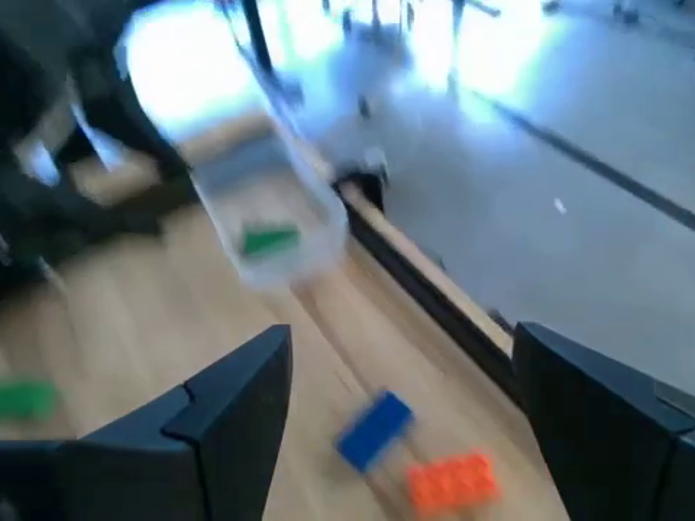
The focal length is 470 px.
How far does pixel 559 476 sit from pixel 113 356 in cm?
48.6

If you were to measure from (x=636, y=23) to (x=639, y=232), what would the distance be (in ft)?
5.48

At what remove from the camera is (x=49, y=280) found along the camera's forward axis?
22.07 inches

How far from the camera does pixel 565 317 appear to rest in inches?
55.07

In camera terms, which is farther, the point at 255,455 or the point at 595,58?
the point at 595,58

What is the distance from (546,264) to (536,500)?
131.0cm

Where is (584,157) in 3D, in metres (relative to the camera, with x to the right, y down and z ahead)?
(0.966, -0.422, 1.876)

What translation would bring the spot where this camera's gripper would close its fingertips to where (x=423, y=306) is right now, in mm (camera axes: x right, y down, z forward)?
(63, 28, 368)

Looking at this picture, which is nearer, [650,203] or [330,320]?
[330,320]

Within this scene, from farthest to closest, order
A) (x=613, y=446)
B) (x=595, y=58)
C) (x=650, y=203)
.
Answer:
(x=595, y=58), (x=650, y=203), (x=613, y=446)

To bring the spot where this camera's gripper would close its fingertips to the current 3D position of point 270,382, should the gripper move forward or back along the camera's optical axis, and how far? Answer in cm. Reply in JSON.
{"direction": "back", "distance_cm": 2.2}

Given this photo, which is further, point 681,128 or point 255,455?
point 681,128

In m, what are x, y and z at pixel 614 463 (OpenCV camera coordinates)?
(0.040, 0.031, 0.068)

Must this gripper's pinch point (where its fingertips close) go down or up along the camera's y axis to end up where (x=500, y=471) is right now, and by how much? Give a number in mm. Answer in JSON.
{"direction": "down", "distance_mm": 148}

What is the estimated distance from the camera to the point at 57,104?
0.26m

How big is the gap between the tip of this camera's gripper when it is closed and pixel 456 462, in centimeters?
29.4

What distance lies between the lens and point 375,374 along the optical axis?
1.426 feet

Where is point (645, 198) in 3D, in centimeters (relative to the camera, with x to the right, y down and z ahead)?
(109.7, -22.7, 168.4)

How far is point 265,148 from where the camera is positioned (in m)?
0.62

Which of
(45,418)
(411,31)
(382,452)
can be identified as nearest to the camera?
(382,452)

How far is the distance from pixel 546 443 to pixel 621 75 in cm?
267.4

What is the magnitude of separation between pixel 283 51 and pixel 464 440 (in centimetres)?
281.5

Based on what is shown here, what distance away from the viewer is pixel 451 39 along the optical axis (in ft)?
8.73

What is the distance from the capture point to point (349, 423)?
0.41 metres

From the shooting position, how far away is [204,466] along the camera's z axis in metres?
0.06

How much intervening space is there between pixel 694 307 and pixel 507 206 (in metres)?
0.67

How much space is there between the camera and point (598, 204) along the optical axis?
5.533 ft
